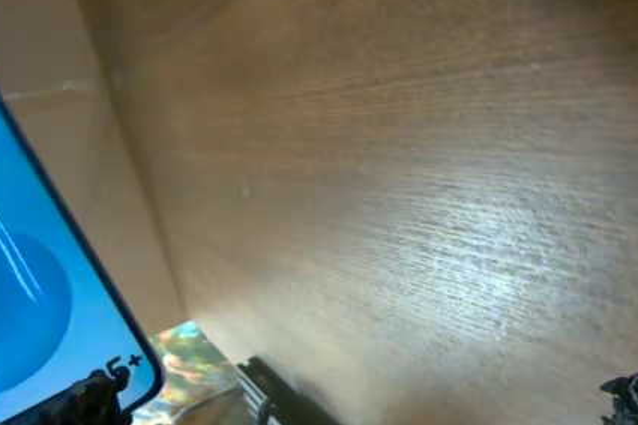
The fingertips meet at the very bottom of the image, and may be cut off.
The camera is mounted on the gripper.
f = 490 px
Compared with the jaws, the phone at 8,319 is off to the left.
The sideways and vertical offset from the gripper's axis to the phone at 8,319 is 12.1 cm left and 2.7 cm down.
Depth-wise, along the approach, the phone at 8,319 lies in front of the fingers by 6.6 cm.
